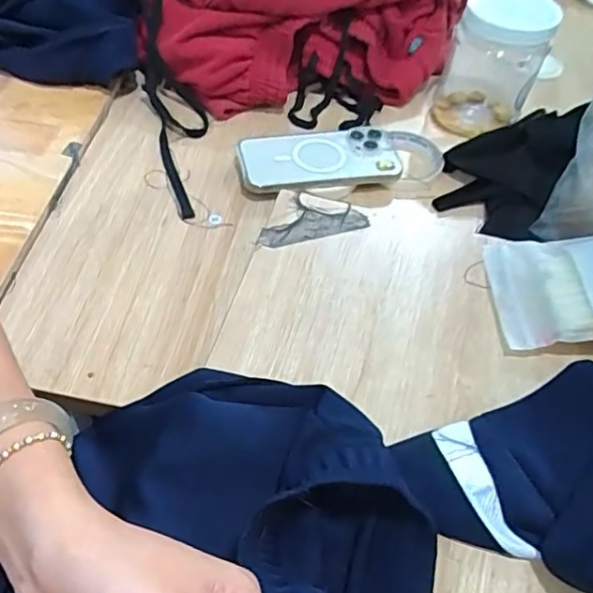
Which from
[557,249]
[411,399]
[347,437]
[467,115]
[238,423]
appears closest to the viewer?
[347,437]

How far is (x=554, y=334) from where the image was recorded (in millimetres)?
460

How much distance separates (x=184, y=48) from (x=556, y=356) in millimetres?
493

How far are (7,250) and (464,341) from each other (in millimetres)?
406

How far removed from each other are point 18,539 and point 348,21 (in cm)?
65.2

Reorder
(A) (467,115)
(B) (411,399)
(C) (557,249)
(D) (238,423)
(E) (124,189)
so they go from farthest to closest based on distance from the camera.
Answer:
(A) (467,115) → (E) (124,189) → (C) (557,249) → (B) (411,399) → (D) (238,423)

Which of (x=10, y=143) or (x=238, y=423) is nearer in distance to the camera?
(x=238, y=423)

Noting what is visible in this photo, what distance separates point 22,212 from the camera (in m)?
0.55

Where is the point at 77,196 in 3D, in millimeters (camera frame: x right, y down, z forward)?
(-231, -101, 601)

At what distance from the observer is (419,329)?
47.8 cm

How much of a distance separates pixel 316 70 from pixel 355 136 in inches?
4.47

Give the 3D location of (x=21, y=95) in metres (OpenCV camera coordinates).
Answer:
(-0.326, -0.231, 0.678)

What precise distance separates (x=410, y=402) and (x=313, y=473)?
13.5 cm

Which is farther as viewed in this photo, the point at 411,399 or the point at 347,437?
the point at 411,399

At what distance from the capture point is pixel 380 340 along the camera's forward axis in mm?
465

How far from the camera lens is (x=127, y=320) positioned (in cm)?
49.8

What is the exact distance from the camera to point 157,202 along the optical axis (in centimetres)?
60.2

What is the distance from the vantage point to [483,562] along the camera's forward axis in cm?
36.6

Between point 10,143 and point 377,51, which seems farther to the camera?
point 377,51

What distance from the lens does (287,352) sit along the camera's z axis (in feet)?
1.47

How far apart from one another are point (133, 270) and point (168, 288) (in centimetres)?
4.3

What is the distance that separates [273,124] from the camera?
0.71 m

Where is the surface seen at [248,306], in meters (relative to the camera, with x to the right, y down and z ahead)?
(-0.042, 0.010, 0.470)
